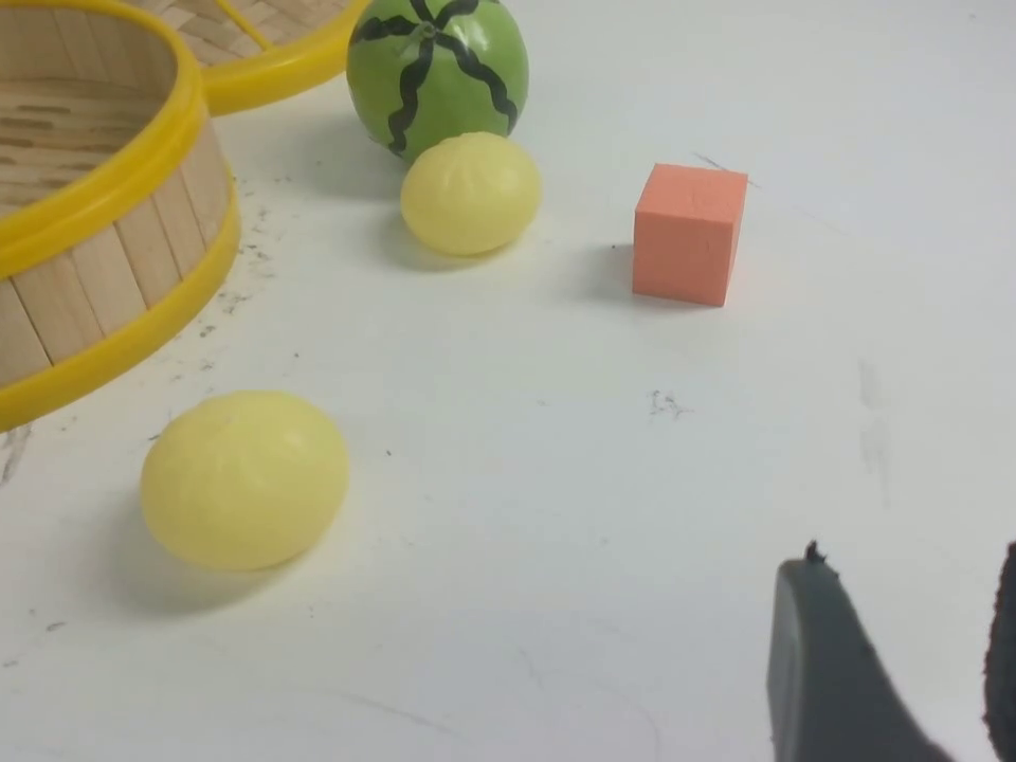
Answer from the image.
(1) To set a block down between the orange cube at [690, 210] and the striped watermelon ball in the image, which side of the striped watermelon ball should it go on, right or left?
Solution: right
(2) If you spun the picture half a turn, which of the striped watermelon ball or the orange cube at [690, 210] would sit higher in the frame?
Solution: the orange cube
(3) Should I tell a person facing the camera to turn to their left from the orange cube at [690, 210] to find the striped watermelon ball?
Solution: no
